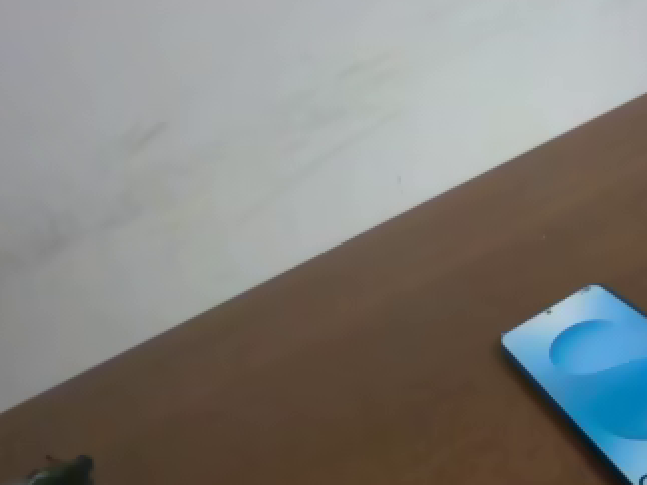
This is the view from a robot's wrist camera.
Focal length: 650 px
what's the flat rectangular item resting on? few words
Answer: on the brown surface
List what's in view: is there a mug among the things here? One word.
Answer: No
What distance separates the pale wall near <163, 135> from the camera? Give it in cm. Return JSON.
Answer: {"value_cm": 59.5}
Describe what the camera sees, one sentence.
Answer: A brown surface meets a scuffed whitish wall along a diagonal edge, with a flat blue rectangular item at the right and a small dark object partly visible at the bottom left.
